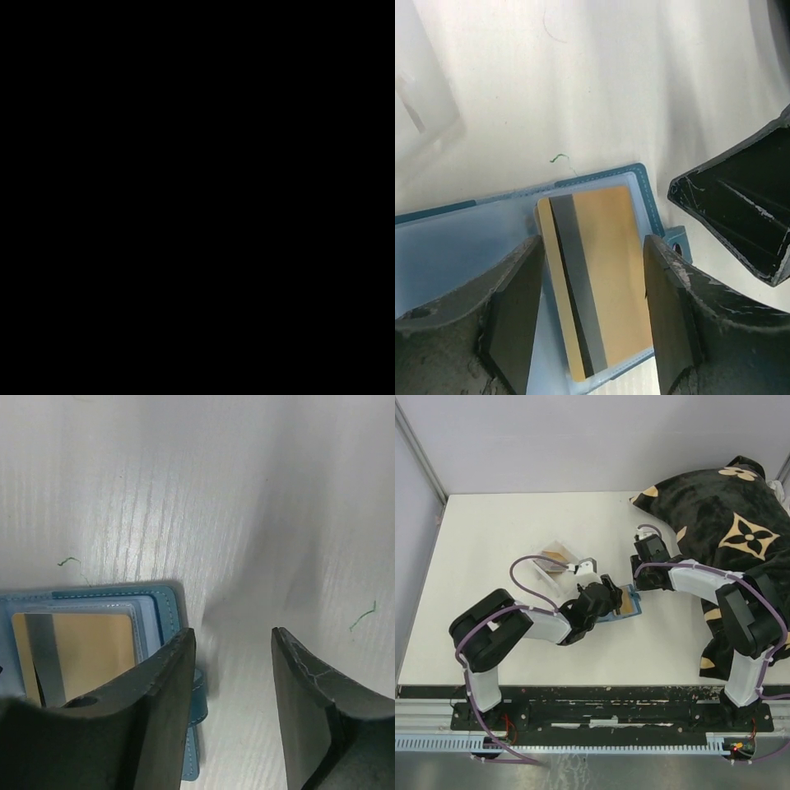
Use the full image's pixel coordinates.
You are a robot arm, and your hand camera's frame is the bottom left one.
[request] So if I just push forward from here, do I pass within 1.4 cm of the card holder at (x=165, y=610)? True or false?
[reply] false
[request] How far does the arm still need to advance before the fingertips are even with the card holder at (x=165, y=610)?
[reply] 1.2 cm
